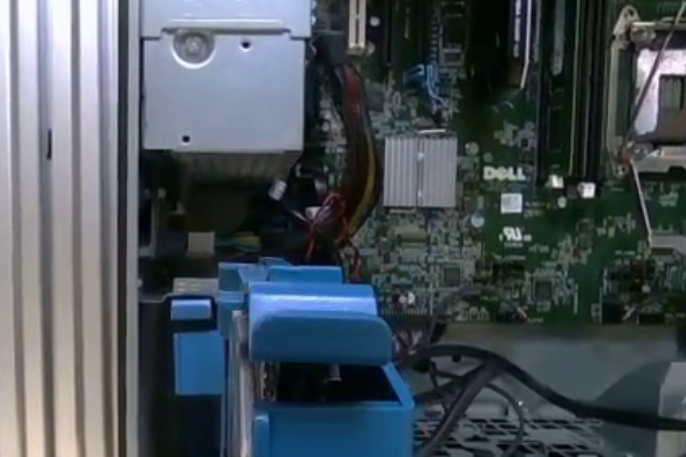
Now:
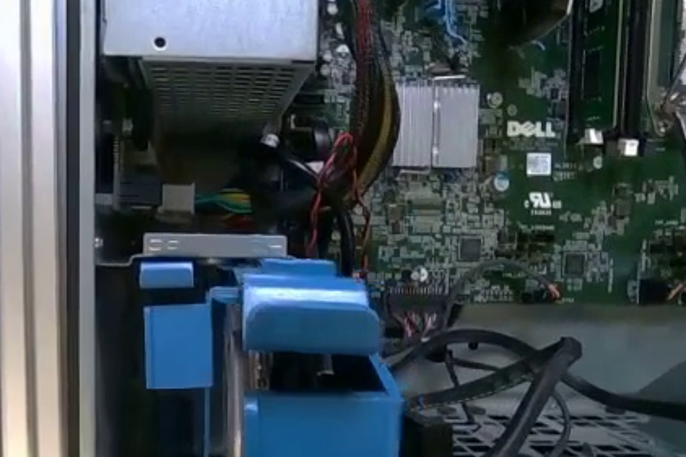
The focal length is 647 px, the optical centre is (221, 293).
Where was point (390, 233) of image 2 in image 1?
[382, 262]
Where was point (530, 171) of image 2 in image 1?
[504, 209]
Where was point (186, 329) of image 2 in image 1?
[205, 350]
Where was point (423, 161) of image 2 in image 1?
[409, 202]
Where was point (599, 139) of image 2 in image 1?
[560, 183]
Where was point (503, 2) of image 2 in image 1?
[475, 70]
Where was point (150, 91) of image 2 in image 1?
[178, 165]
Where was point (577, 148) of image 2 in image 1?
[545, 189]
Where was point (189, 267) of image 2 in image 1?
[207, 303]
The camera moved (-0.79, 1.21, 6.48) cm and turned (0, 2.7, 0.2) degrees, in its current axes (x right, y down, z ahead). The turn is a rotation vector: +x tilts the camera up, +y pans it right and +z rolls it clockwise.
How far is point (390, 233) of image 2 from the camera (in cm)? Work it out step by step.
Same point in image 1: (382, 262)
Lens distortion: small
Corrected for the turn = (382, 262) rotated by (0, -2.7, -0.2) degrees = (350, 262)
Shift in x = 350 - 390 = -40 px
Pixels from centre = 350 - 221 = 129 px
Depth = (focal length * move right - pixels from centre * move ahead) / shift = (647 * (-0.79) - 129 * 6.48) / (-40) = (-511.13 - 835.92) / (-40) = -1347.05 / (-40) = 33.7 cm
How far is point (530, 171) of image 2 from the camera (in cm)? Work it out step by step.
Same point in image 1: (504, 209)
Lens distortion: small
Corrected for the turn = (504, 209) rotated by (0, -2.7, -0.2) degrees = (468, 210)
Shift in x = 468 - 530 = -62 px
Pixels from centre = 468 - 221 = 247 px
Depth = (focal length * move right - pixels from centre * move ahead) / shift = (647 * (-0.79) - 247 * 6.48) / (-62) = (-511.13 - 1600.56) / (-62) = -2111.69 / (-62) = 34.1 cm
